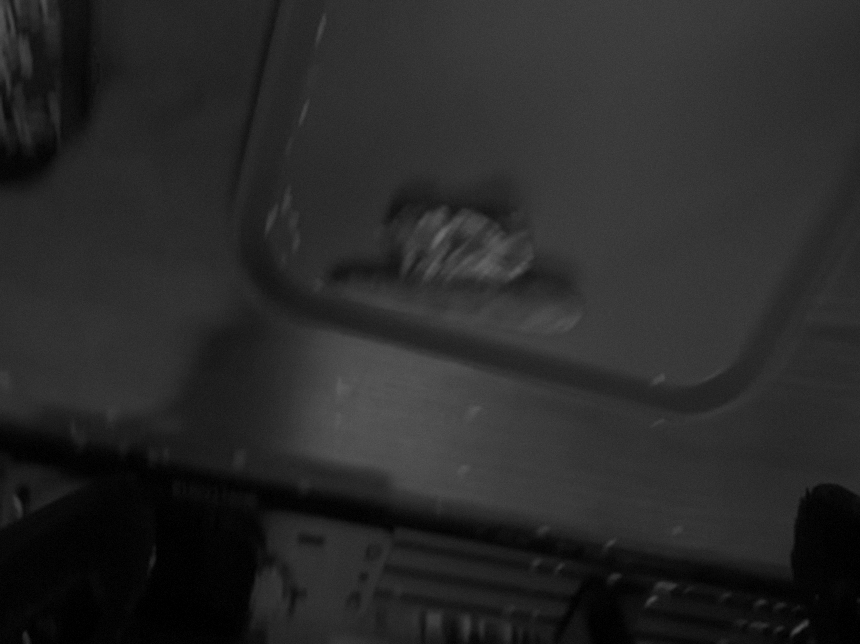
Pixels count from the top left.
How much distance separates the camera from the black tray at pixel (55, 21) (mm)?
277 millimeters.
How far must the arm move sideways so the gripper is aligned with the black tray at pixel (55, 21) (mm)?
Left: 174 millimeters.
